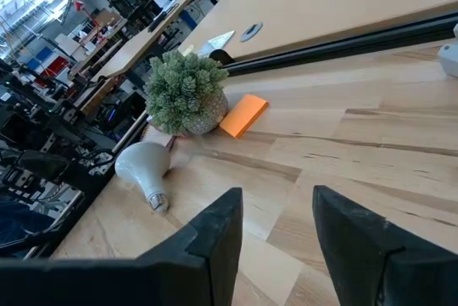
What lateral direction should the gripper take to approach the orange note at (248,110)?
left
Seen from the wrist camera, is moving the bulb at (142,161) toward the orange note at (248,110) a move to the right or to the left?
right
Measured from the orange note at (248,110), is the bulb at (142,161) up or down in the camera frame?
down
